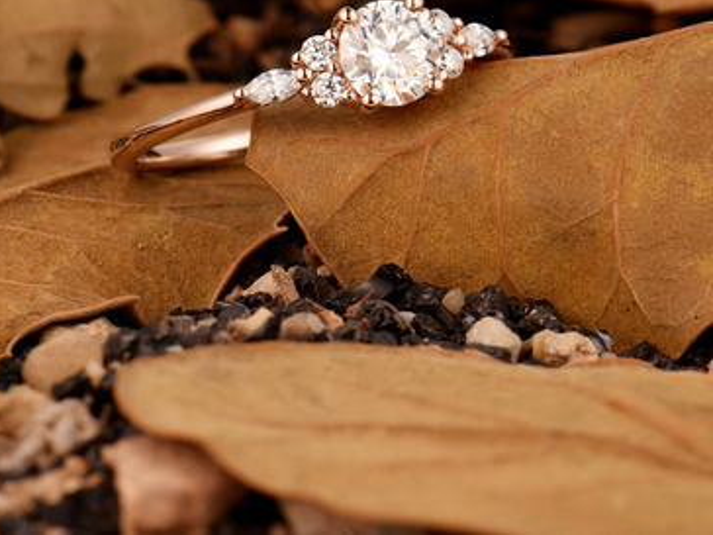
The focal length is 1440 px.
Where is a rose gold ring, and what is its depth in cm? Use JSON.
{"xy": [326, 79], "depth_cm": 6.9}
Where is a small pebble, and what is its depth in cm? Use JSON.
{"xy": [38, 432], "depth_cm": 5.6}
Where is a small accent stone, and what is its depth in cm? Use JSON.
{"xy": [563, 347], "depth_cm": 6.1}
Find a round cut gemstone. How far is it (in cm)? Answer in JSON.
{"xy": [386, 53], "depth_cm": 6.9}
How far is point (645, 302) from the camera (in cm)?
6.3
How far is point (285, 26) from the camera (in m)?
0.086
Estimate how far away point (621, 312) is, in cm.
6.3
